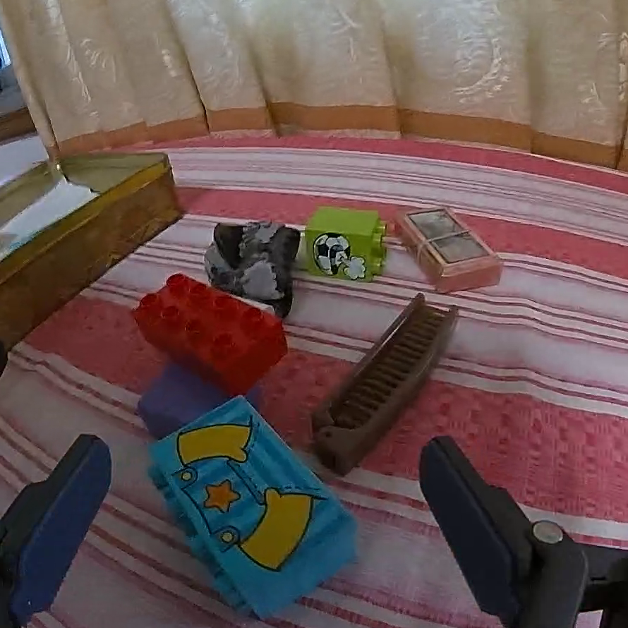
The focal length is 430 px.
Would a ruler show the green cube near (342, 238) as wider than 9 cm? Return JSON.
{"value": false}
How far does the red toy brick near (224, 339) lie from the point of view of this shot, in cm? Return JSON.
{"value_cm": 16.2}
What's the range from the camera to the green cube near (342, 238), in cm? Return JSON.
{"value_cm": 23.1}
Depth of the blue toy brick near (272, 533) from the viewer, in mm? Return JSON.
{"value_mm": 108}
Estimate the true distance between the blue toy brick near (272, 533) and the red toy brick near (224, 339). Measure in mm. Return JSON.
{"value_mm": 76}
